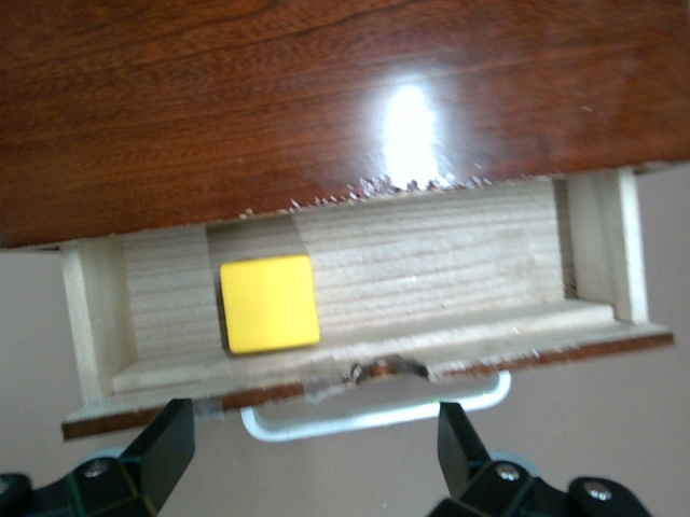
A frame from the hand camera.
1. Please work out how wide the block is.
about 1.9 inches
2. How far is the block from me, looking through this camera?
about 8.8 inches
